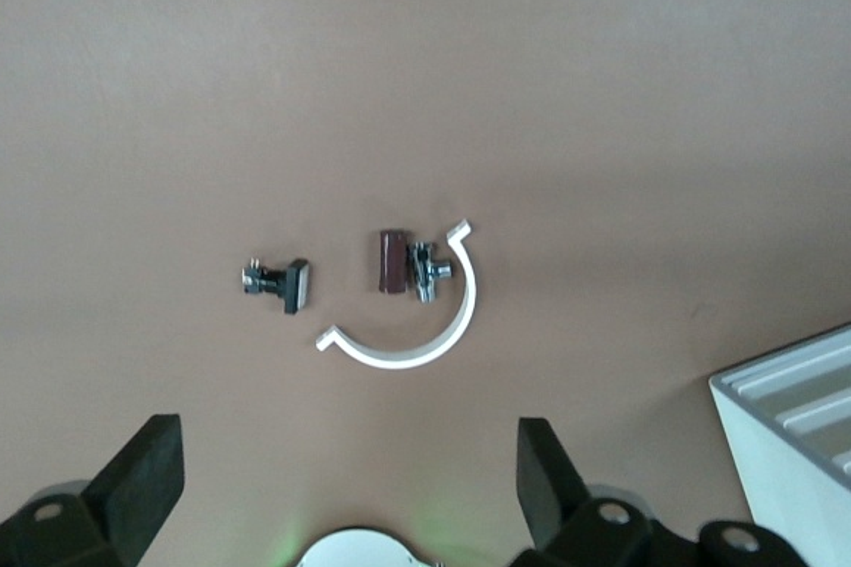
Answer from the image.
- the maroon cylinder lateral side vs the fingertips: Right
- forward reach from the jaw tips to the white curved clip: 42 centimeters
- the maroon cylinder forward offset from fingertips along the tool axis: 40 centimeters
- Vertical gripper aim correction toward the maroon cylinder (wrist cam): Up
